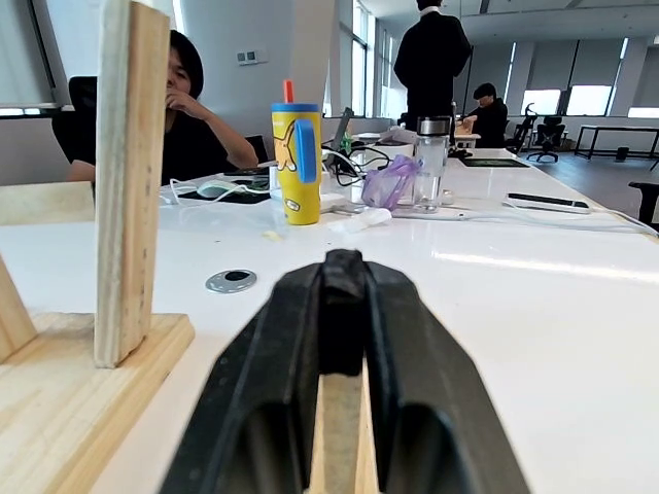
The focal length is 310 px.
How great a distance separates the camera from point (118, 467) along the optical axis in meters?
0.157

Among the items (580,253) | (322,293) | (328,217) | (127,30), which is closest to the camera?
(322,293)

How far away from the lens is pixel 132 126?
6.50 inches

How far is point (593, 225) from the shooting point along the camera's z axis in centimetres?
45.1

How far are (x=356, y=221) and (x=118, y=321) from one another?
0.350 metres

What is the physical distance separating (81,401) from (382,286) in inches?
7.36

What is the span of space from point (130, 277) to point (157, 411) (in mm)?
84

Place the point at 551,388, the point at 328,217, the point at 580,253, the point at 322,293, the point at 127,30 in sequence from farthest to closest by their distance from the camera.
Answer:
1. the point at 328,217
2. the point at 580,253
3. the point at 551,388
4. the point at 127,30
5. the point at 322,293

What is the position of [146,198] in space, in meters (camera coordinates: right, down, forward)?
(-0.113, -0.039, 0.190)

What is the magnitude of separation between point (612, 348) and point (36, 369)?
386 mm

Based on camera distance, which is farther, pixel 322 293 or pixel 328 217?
pixel 328 217

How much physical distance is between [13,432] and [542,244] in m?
0.503

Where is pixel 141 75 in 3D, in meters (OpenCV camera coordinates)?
(-0.099, -0.096, 0.161)

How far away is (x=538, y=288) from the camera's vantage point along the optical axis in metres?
0.302

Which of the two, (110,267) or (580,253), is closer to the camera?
(110,267)

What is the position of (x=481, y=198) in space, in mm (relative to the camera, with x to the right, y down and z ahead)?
(284, -124, 602)

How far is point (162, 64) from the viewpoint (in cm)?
17.2

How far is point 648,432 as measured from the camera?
16.4cm

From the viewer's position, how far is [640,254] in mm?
363

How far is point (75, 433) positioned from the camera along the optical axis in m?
0.152

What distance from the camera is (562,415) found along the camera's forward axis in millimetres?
179

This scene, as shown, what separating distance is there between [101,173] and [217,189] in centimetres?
54.8
